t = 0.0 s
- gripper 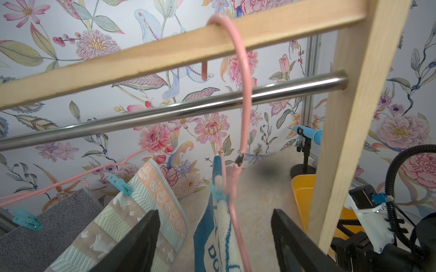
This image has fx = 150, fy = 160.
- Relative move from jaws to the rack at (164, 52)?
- Left by 2.7 centimeters, up by 8.7 centimeters, forward by 2.8 centimeters.
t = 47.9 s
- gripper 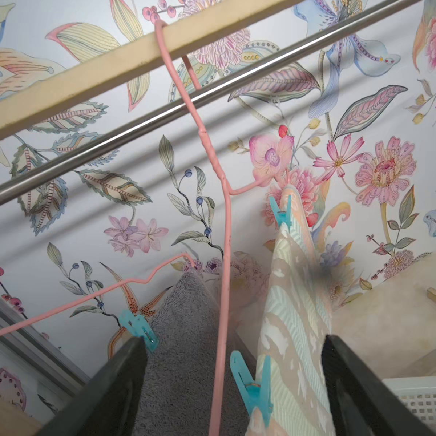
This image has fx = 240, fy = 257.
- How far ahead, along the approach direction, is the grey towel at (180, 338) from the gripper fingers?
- Approx. 14.0 centimeters.
